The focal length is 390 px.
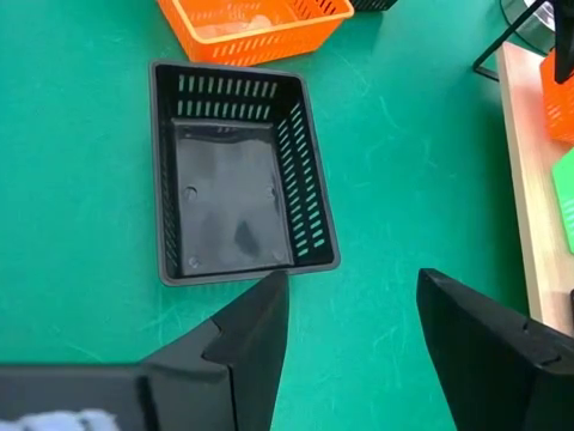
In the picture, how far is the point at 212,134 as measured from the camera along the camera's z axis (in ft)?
1.041

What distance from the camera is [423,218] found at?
34.9 centimetres

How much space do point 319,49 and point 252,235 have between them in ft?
0.686

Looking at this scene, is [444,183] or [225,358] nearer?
[225,358]

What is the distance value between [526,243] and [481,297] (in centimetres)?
28.8

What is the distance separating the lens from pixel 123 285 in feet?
0.858

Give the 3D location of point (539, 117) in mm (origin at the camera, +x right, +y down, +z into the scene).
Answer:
(257, -99, 375)

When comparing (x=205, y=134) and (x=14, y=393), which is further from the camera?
(x=205, y=134)

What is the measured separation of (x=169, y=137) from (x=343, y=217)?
152 mm

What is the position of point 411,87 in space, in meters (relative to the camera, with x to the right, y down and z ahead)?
(0.133, -0.135, 0.403)

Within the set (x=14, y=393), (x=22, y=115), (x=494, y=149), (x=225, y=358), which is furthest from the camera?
(x=494, y=149)

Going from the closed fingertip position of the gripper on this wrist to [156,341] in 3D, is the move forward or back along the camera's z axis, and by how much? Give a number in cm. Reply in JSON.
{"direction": "forward", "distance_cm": 14.7}

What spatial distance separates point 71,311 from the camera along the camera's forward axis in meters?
0.248

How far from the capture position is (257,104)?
0.315 m

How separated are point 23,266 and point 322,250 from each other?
0.617ft

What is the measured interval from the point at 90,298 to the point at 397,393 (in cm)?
22.5

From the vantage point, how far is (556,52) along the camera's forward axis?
0.339 m

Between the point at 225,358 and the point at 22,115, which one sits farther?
the point at 22,115

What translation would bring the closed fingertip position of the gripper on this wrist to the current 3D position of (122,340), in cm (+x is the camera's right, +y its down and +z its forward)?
(-12.1, 5.9, 14.2)

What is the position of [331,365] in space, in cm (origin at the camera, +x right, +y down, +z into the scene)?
(3.3, 10.9, 27.9)

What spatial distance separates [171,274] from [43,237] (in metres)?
0.095

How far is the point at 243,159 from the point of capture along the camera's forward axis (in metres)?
0.318

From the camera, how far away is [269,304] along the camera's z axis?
0.081 metres

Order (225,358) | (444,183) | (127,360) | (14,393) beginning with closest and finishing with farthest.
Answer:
(14,393) < (225,358) < (127,360) < (444,183)

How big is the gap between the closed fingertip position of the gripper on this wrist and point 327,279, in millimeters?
196

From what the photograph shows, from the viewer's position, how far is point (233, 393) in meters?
0.058

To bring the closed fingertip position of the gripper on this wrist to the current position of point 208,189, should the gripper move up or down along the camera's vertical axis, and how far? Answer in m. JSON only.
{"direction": "up", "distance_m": 0.039}
